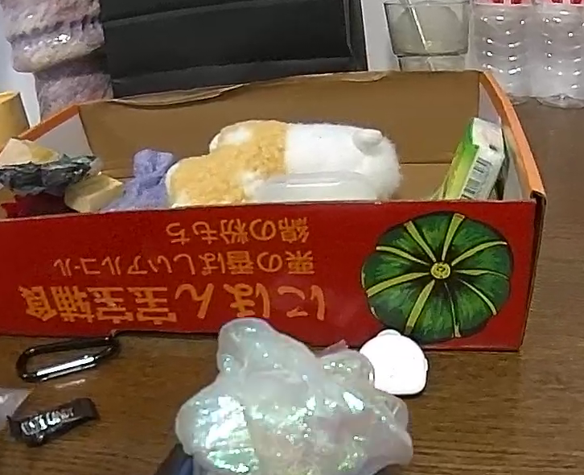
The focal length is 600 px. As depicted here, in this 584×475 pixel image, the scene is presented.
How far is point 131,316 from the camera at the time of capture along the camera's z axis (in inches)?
10.71

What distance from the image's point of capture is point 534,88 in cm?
57.7

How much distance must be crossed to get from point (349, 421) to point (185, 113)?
0.379m

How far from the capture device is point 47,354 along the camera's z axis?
11.03 inches

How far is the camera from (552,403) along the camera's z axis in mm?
211

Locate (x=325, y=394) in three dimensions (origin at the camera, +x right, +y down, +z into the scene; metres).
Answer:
(0.007, 0.034, 0.127)

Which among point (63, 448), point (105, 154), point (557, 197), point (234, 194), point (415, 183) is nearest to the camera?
point (63, 448)

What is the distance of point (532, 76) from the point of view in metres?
0.571

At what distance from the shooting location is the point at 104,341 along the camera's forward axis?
0.278m

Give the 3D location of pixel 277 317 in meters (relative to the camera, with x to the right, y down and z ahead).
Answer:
(-0.006, 0.034, 0.255)

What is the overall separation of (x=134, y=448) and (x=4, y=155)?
0.693 feet

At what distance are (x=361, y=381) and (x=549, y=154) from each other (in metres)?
0.387

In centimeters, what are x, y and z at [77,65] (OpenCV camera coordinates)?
(-24.0, -20.1, 63.2)

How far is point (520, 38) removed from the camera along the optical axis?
553 millimetres

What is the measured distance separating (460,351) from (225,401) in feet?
0.488

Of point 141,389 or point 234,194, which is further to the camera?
point 234,194

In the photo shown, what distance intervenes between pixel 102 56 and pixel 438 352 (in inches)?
21.93

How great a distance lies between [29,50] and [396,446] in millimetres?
633

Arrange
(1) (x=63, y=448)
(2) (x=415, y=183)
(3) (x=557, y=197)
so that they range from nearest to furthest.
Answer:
(1) (x=63, y=448) → (3) (x=557, y=197) → (2) (x=415, y=183)

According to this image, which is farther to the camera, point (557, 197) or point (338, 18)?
point (338, 18)

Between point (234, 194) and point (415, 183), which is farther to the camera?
point (415, 183)

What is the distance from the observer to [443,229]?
0.716ft

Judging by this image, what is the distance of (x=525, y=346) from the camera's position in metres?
0.243
